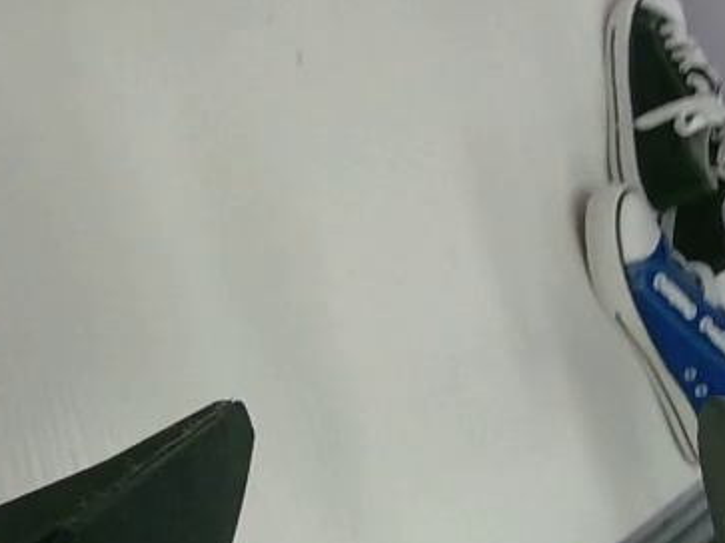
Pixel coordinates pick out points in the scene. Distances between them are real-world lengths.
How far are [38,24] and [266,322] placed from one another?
6.02 inches

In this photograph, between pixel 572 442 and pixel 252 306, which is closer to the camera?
pixel 252 306

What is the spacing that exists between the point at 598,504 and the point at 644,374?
0.134 m

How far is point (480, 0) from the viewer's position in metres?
0.569

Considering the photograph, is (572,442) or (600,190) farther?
(600,190)

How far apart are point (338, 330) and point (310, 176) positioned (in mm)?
81

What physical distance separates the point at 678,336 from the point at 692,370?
0.106ft

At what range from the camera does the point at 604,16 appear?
0.708 metres

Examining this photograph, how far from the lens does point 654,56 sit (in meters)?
0.666

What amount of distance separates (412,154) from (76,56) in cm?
19.7

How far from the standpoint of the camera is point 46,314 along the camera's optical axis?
307 mm

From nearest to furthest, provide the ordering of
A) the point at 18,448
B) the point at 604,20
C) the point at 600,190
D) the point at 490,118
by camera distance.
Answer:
the point at 18,448 < the point at 490,118 < the point at 600,190 < the point at 604,20

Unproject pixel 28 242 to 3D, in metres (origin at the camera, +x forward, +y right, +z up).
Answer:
(0.310, -0.124, 0.010)

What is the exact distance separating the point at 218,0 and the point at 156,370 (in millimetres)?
189

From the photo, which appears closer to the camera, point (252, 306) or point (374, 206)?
point (252, 306)

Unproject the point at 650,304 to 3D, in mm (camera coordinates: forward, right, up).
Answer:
(559, 214, -24)

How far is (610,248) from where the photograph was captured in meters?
0.559

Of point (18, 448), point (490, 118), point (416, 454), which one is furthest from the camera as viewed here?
point (490, 118)

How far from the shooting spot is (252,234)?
1.247ft

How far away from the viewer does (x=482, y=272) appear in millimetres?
491

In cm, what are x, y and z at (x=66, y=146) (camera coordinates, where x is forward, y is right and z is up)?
(33.0, -11.6, 4.9)

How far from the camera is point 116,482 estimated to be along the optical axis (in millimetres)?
104

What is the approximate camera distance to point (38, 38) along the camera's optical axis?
1.100ft
